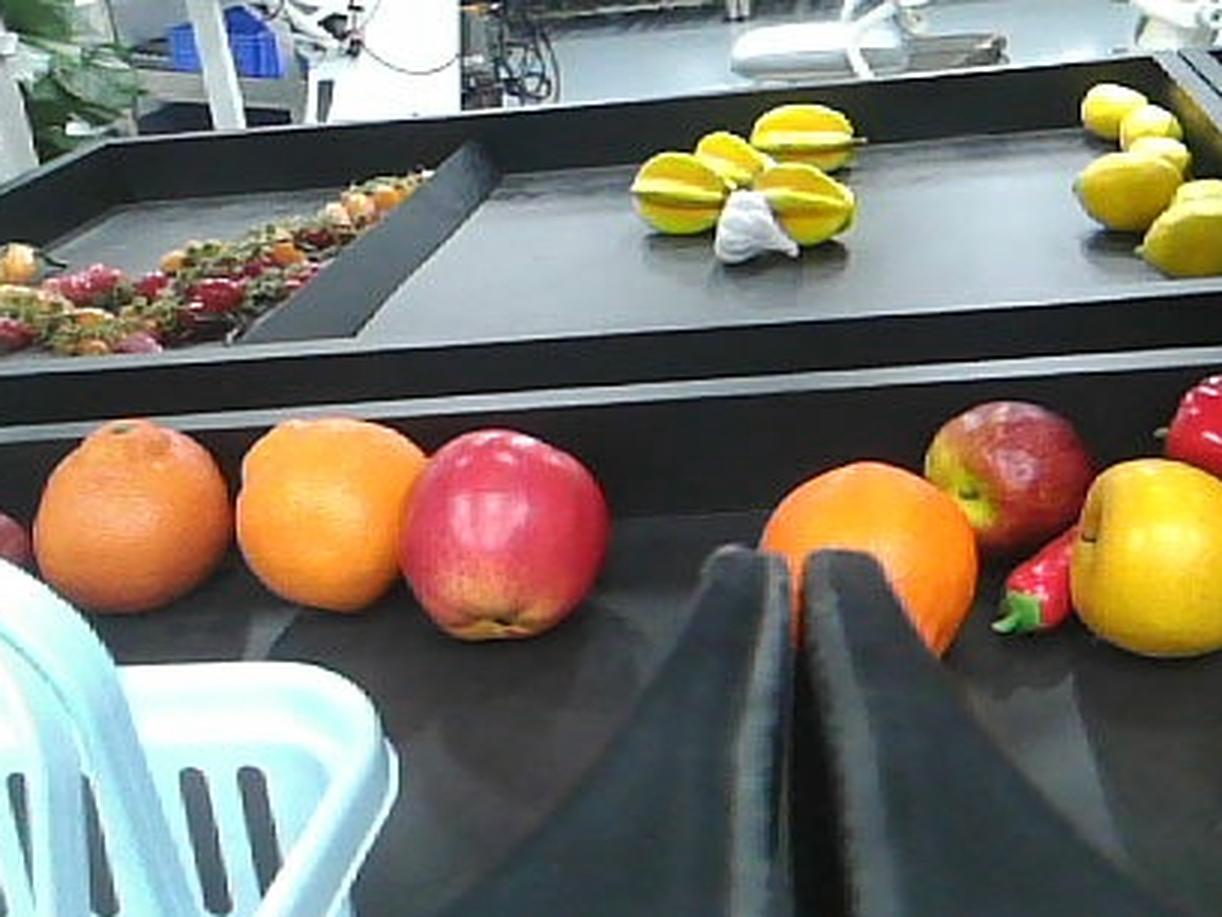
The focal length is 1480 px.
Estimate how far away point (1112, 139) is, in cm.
148.2
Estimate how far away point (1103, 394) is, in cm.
77.6
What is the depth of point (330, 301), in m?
1.156
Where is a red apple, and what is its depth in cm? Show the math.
Location: (507, 516)
Opposite edges: (470, 638), (537, 439)
Size in the image = √((537 - 470)² + (638 - 439)²) = 210 px
Physical size ≈ 9.5 cm
Distance = focal length × physical size / size in the image = 1480 × 9.5 / 210 = 67.0 cm
